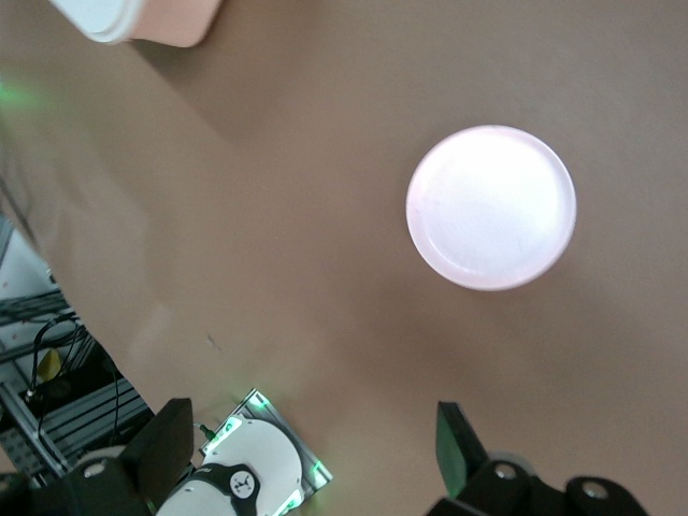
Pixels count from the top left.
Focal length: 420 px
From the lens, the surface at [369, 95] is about fifty-two centimetres away.
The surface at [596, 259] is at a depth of forty-five centimetres.
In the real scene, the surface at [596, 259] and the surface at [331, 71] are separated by thirty-nine centimetres, point to point.
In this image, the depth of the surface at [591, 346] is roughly forty-seven centimetres.
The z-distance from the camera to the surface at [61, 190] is eighty-four centimetres.
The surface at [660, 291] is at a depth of forty-three centimetres.
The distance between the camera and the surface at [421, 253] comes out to fifty-one centimetres.
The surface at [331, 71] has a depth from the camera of fifty-four centimetres.
